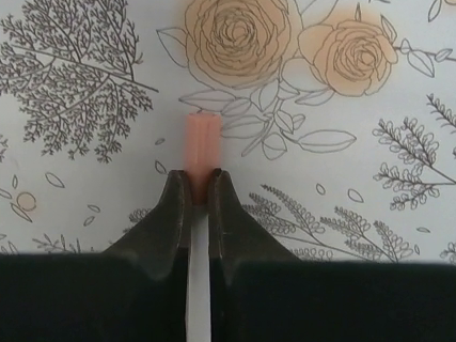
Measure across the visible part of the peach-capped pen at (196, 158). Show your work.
Physical span ≈ 1.3 cm
Endpoints: (183, 158), (219, 159)
Apparent span = √((219 − 183)² + (159 − 158)²) = 36 px
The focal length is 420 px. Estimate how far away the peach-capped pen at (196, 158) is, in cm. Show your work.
Depth = focal length × physical span / apparent span = 420 × 1.3 / 36 = 15.2 cm
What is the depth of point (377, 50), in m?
0.144
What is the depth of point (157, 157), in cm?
15.3
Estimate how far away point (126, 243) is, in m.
0.084
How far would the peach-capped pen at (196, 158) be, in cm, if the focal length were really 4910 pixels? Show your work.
Depth = focal length × physical span / apparent span = 4910 × 1.3 / 36 = 177.3 cm
